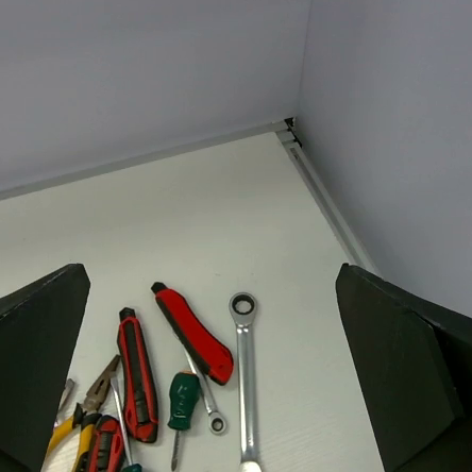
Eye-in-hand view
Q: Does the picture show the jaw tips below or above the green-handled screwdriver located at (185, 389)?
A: above
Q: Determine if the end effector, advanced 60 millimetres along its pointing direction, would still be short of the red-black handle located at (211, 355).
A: yep
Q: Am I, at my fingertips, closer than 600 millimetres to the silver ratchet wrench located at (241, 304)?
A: yep
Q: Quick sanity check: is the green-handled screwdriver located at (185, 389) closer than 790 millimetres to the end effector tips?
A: yep
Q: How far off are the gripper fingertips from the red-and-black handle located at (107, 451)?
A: approximately 378 millimetres
